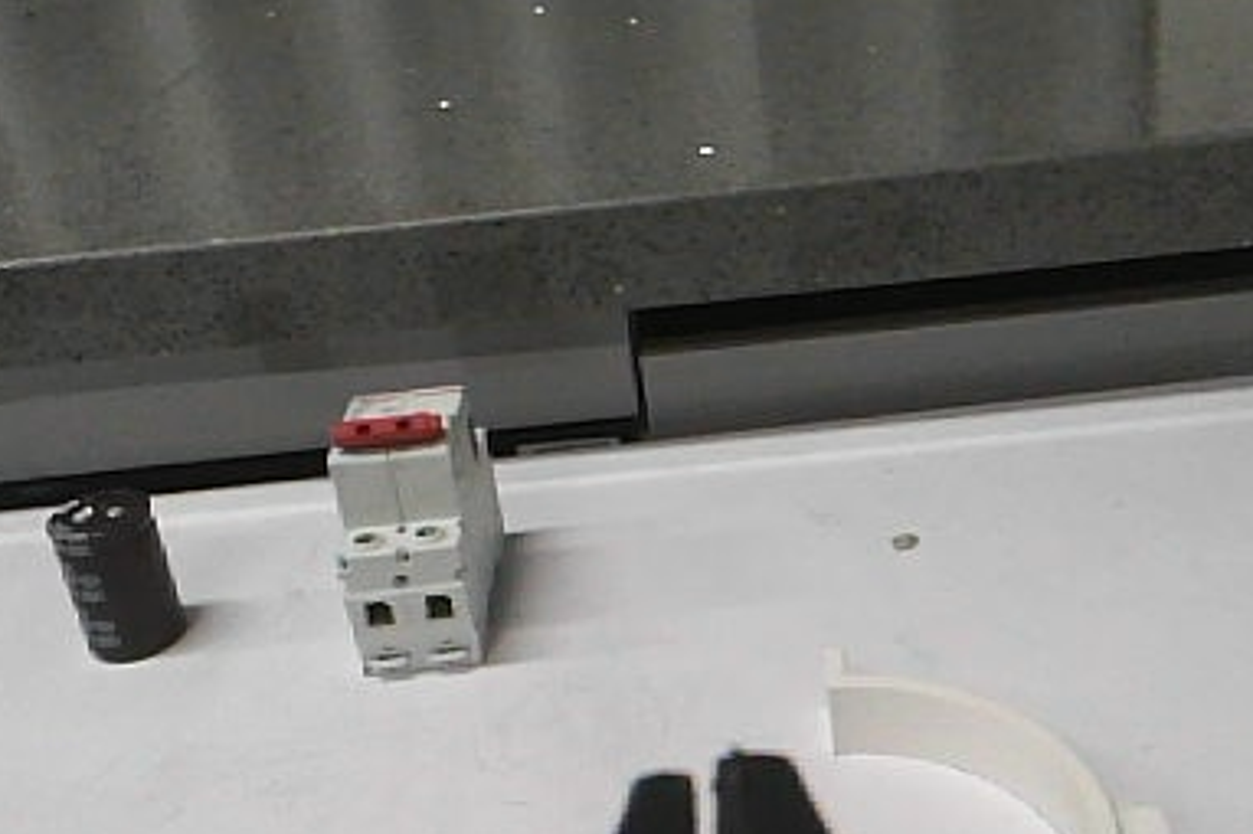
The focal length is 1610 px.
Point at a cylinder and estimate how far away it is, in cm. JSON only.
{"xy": [116, 577], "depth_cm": 48.9}
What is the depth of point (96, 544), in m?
0.483
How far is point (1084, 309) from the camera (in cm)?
58.1
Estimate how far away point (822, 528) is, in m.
0.527
